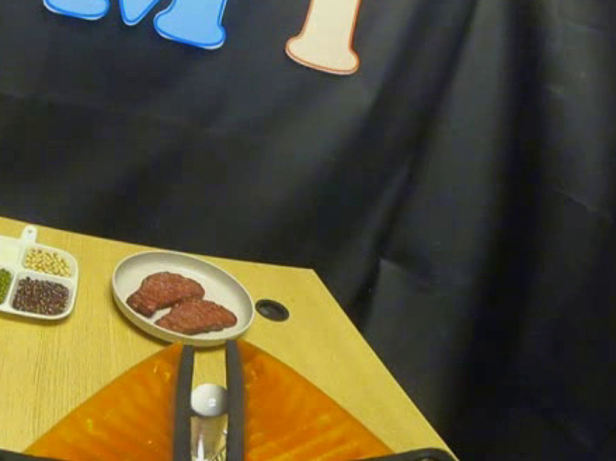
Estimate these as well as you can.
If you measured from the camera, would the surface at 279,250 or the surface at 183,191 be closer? surface at 183,191
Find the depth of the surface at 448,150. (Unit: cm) 102.9
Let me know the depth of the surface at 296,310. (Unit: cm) 71.5
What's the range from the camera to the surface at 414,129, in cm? 105.1
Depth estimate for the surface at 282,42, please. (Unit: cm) 83.6
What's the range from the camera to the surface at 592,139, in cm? 77.5
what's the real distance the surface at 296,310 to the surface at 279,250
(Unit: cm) 35.0
